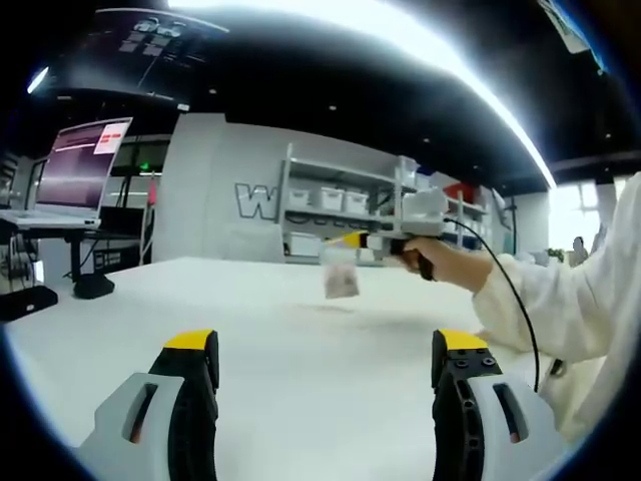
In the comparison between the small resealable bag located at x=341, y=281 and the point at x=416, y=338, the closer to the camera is the point at x=416, y=338.
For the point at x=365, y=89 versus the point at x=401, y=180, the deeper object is the point at x=401, y=180.
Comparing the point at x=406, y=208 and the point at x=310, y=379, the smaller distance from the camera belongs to the point at x=310, y=379.
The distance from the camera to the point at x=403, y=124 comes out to 286.1 cm.
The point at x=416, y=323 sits 32.9 cm from the camera.
